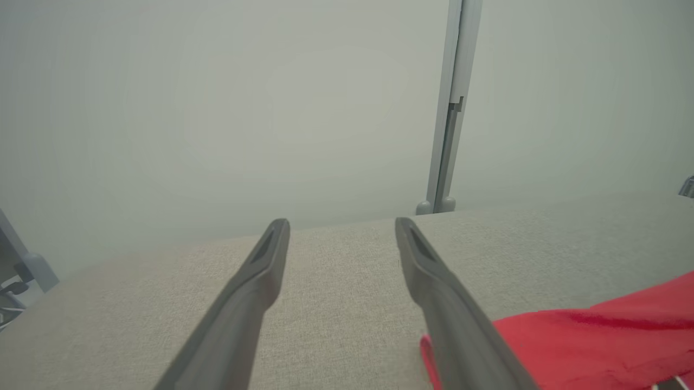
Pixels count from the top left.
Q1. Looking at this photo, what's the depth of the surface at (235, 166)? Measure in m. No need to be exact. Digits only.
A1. 0.57

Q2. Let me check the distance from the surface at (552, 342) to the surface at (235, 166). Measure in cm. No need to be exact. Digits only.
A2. 58

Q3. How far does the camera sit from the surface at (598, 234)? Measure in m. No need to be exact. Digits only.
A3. 0.34

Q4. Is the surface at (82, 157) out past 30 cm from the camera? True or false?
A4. True

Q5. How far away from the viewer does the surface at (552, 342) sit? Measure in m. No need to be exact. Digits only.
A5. 0.19

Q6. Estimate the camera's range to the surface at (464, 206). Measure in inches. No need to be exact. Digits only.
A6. 30

